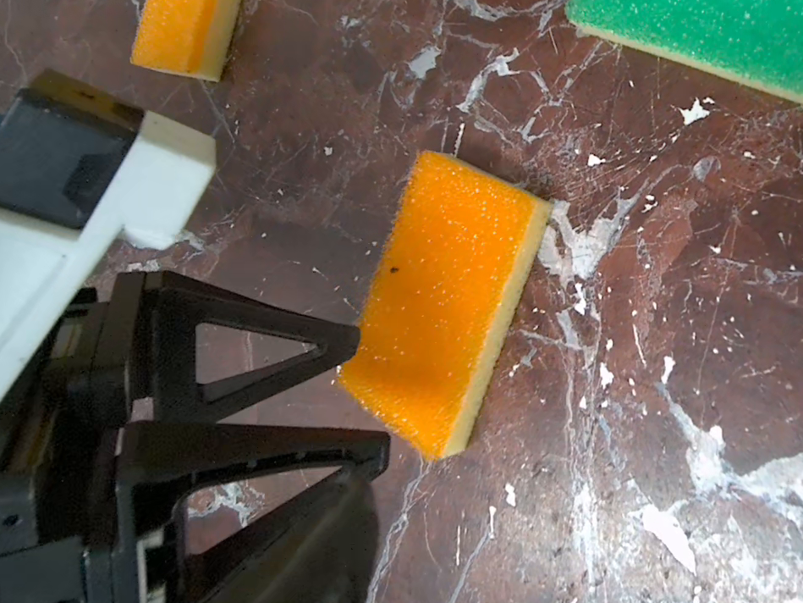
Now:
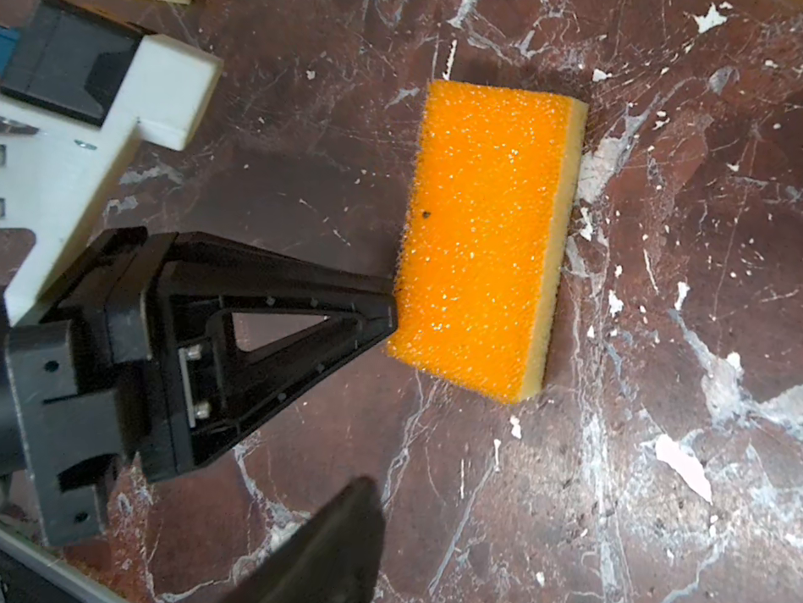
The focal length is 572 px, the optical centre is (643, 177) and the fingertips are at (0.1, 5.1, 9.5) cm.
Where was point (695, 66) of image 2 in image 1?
[681, 155]
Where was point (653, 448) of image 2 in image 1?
[640, 518]
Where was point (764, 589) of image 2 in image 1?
out of view
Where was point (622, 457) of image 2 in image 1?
[611, 527]
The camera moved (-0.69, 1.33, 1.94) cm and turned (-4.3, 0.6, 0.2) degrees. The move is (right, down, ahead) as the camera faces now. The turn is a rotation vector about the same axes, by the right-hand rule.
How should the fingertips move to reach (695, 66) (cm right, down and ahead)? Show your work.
Same point in image 1: (681, 155)
Lens distortion: small, but non-square pixels can throw off triangulation
Depth by eye ~ 22.4 cm
Right of the camera ~ 2.1 cm
Down from the camera ~ -4.0 cm
Offset = (right, down, depth) - fingertips = (2.1, -4.0, 22.4) - (0.1, 5.1, 9.5) = (2.0, -9.1, 12.9) cm
Between the fingers? no
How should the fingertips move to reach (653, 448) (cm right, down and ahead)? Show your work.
Same point in image 1: (640, 518)
Lens distortion: small
With the camera's turn undone = (640, 518) rotated by (4.3, -0.6, -0.2) degrees = (635, 462)
Shift in x = 635 - 653 = -18 px
Pixels from centre = 635 - 643 = -8 px
Depth = (focal length * move right - pixels from centre * move ahead) / shift = (572 * (-0.69) - (-8) * 1.94) / (-18) = (-394.68 - (-15.52)) / (-18) = -379.16 / (-18) = 21.1 cm
Right of the camera ~ 0.4 cm
Down from the camera ~ 9.3 cm
Offset = (right, down, depth) - fingertips = (0.4, 9.3, 21.1) - (0.1, 5.1, 9.5) = (0.3, 4.2, 11.6) cm
Between the fingers? no
